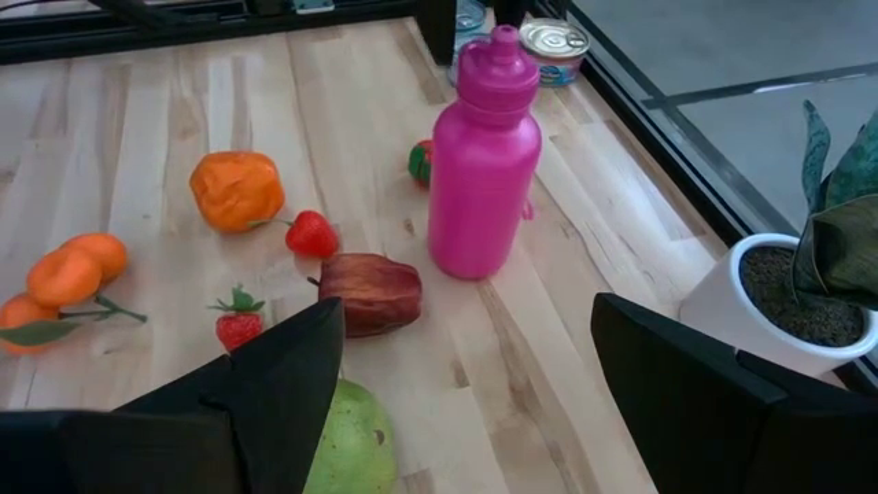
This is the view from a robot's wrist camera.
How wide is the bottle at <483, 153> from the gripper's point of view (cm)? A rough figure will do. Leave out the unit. 7
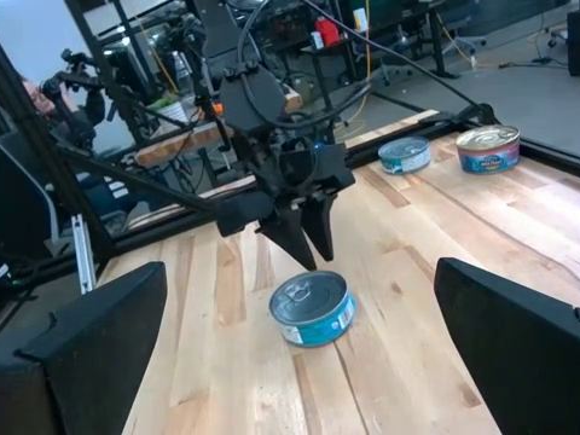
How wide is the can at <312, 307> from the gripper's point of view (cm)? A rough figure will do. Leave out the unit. 8
